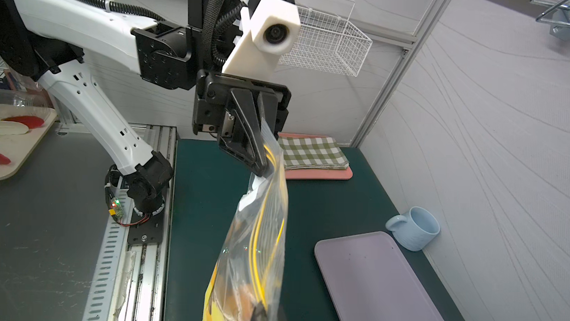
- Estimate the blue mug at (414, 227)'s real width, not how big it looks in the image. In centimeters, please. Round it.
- 12 cm
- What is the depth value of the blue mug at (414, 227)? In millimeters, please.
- 675 mm
